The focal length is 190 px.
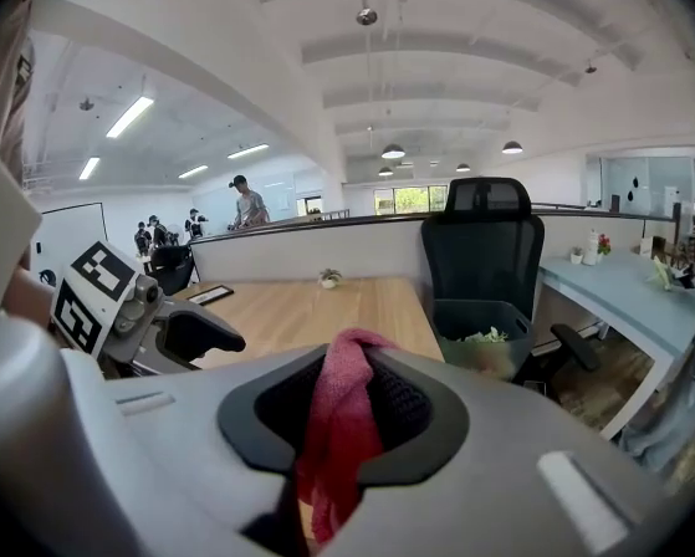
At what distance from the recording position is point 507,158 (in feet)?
13.120

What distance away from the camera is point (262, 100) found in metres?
1.311

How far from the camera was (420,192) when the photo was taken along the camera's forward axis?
531.7 centimetres

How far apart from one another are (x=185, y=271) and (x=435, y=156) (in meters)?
6.840

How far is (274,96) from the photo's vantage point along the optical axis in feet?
4.871

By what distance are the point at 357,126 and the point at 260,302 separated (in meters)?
5.476

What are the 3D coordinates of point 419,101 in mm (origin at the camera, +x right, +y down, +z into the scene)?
(1665, -4006, 3022)

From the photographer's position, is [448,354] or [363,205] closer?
[448,354]

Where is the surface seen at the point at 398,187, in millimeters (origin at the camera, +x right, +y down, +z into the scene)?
(1614, -2858, 5350)

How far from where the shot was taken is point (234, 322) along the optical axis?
578 millimetres

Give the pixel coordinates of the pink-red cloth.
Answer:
(340, 432)

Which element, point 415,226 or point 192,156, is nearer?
point 415,226

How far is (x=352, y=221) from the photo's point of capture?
783 millimetres

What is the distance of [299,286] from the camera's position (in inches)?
32.51

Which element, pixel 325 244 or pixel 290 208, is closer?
pixel 325 244

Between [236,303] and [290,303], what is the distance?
0.788 feet

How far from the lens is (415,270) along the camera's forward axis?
818 mm

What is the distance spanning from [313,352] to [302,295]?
66.2 centimetres
